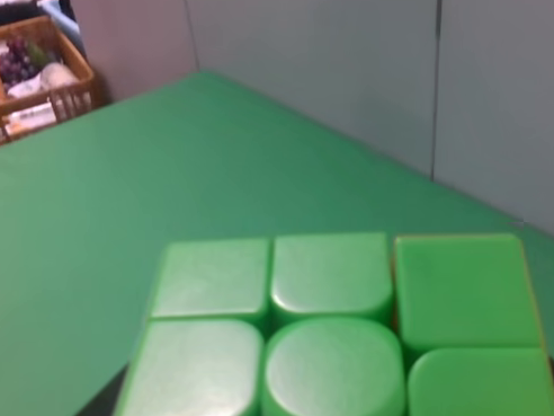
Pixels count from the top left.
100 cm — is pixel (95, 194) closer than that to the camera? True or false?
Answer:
True
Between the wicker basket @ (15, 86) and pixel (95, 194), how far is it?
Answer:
63.6 cm
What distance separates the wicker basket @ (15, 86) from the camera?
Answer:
115.9 cm
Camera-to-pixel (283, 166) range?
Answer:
62.1 cm
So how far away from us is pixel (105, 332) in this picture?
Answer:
48.7 cm
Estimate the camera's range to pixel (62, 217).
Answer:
59.6 cm
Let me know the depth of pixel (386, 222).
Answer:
55.3 cm
